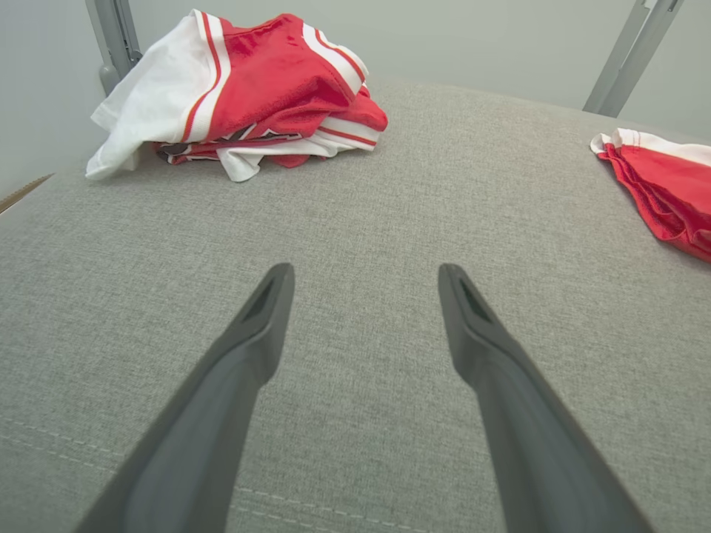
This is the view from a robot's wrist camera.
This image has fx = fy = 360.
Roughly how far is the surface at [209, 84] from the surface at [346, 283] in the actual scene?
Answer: approx 6.6 in
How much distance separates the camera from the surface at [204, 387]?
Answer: Roughly 2.7 in from the viewpoint.
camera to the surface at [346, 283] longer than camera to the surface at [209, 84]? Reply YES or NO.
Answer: NO
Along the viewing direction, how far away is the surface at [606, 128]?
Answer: Roughly 15.2 in from the viewpoint.
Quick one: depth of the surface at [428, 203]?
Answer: Around 9.8 in.
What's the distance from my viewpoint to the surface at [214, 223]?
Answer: It's roughly 8.7 in from the lens.
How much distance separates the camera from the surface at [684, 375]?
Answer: It's 7.2 in away.
